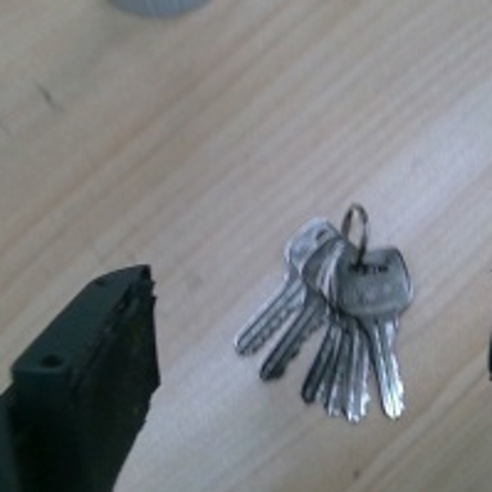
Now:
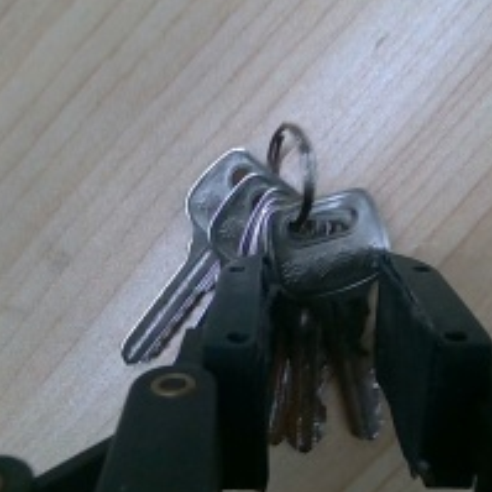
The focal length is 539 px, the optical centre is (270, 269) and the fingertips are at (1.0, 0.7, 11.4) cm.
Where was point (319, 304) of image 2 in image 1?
[365, 319]
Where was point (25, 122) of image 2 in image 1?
[184, 194]
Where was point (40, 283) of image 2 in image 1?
[180, 296]
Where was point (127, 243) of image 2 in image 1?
[242, 274]
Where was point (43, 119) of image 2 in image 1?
[195, 194]
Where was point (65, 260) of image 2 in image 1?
[199, 283]
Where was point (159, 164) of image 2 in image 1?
[269, 225]
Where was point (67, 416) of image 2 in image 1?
[188, 388]
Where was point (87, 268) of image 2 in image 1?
[214, 288]
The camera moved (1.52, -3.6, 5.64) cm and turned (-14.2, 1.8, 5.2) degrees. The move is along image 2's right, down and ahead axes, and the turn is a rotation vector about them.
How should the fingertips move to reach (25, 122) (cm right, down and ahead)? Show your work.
Same point in image 1: (184, 194)
Lens distortion: small
With the camera's turn undone = (184, 194) rotated by (14.2, -1.8, -5.2) degrees = (147, 59)
Parallax in x = 147 − 25 = 122 px
Pixels from centre = 147 − 270 = -123 px
Depth = (focal length × move right − pixels from centre × move ahead) / parallax = (539 × 1.52 − (-123) × 5.64) / 122 = (819.28 − (-693.72)) / 122 = 1513 / 122 = 12.4 cm
Right of the camera = (x − centre x) × depth / focal length = (25 − 270) × 12.4 / 539 = -5.6 cm
Down from the camera = (y − centre y) × depth / focal length = (122 − 269) × 12.4 / 539 = -3.4 cm
Offset = (right, down, depth) − fingertips = (-5.6, -3.4, 12.4) − (1.0, 0.7, 11.4) = (-6.6, -4.1, 1.0) cm
Between the fingers? no
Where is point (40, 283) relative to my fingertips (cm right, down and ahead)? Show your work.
Same point in image 1: (180, 296)
Lens distortion: small
With the camera's turn undone = (180, 296) rotated by (14.2, -1.8, -5.2) degrees = (157, 170)
Parallax in x = 157 − 40 = 117 px
Pixels from centre = 157 − 270 = -113 px
Depth = (focal length × move right − pixels from centre × move ahead) / parallax = (539 × 1.52 − (-113) × 5.64) / 117 = (819.28 − (-637.32)) / 117 = 1456.6 / 117 = 12.4 cm
Right of the camera = (x − centre x) × depth / focal length = (40 − 270) × 12.4 / 539 = -5.3 cm
Down from the camera = (y − centre y) × depth / focal length = (283 − 269) × 12.4 / 539 = 0.3 cm
Offset = (right, down, depth) − fingertips = (-5.3, 0.3, 12.4) − (1.0, 0.7, 11.4) = (-6.3, -0.4, 1.0) cm
Between the fingers? no
